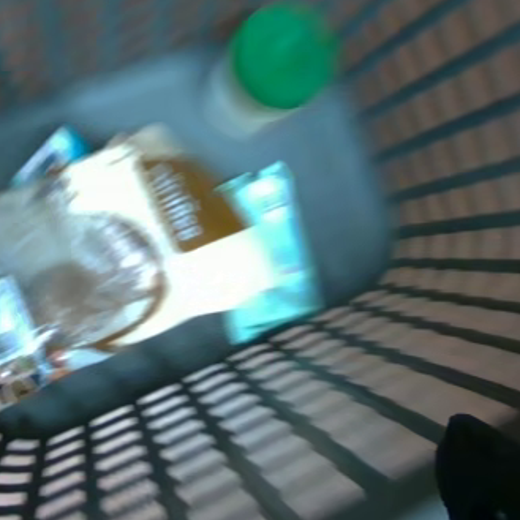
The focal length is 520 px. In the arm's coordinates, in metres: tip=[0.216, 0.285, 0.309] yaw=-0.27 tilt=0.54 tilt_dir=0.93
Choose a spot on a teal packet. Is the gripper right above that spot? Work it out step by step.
Teal packet: pixel (258, 192)
Where the gripper would land: (119, 322)
Offset right in the image ≈ 0.108 m
Offset up in the image ≈ 0.097 m
Image right, in the arm's axes = (cos(yaw), sin(yaw)) = (cos(-0.27), sin(-0.27)) = (0.964, -0.267)
Image up, in the arm's axes = (-sin(yaw), cos(yaw)) = (0.267, 0.964)
Move = offset right · image right + offset up · image up = 0.108 · (0.964, -0.267) + 0.097 · (0.267, 0.964) = (0.130, 0.065) m
Target = tip + move = (0.216, 0.285) + (0.130, 0.065) = (0.346, 0.350) m
Length of the move = √(0.130² + 0.065²) = 0.145 m
Lined up (within 0.02 m)? 0.145 ≥ 0.02, so no
